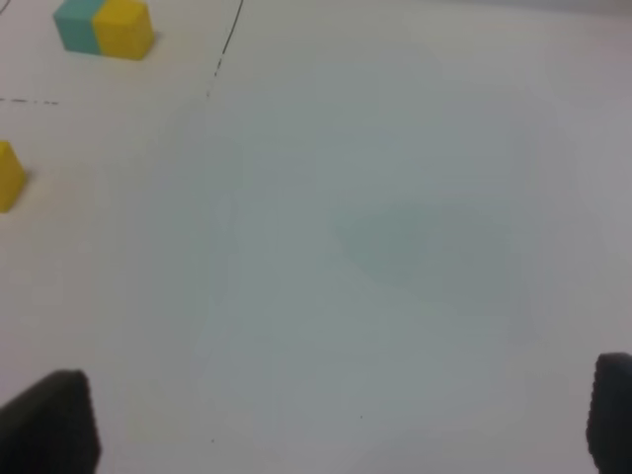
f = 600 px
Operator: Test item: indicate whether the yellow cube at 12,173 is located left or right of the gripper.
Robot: left
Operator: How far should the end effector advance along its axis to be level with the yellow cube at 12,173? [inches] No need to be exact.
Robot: 14
